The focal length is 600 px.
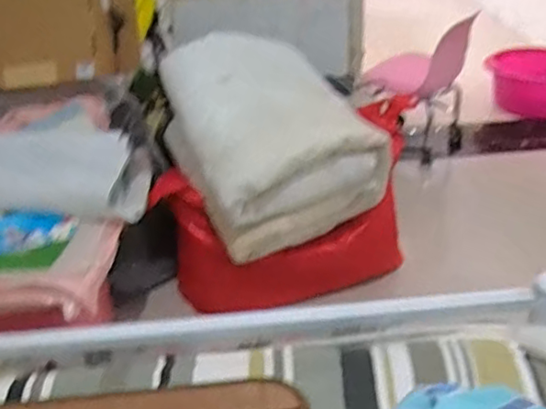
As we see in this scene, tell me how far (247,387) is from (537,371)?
373 millimetres

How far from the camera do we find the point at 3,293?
1046 mm

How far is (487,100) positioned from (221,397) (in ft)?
7.34

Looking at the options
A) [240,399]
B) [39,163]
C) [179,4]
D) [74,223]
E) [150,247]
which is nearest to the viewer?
[240,399]

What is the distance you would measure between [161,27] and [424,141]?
39.92 inches

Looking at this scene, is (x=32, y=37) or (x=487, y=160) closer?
(x=32, y=37)

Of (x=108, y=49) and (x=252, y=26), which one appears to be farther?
(x=252, y=26)

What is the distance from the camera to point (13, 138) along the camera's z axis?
4.437 feet

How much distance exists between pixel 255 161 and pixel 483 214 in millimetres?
1702

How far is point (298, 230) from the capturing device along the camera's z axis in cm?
132.9

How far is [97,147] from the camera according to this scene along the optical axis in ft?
4.56

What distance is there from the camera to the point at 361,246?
4.849ft

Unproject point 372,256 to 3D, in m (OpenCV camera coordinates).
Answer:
(0.251, 0.132, 1.526)

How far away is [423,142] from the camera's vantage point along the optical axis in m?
2.18

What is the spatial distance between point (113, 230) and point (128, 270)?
40.0cm

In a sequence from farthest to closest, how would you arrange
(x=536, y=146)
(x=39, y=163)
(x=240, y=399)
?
(x=536, y=146), (x=39, y=163), (x=240, y=399)

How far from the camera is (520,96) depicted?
257.6 centimetres

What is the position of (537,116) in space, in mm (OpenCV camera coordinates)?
(1131, -375, 2573)

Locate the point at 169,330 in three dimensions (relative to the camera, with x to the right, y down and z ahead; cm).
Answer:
(-14.7, 17.8, 85.2)

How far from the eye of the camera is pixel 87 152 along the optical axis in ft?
4.54

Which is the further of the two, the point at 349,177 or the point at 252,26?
the point at 252,26

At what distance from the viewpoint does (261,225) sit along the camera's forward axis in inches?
50.10

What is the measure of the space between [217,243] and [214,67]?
406 millimetres
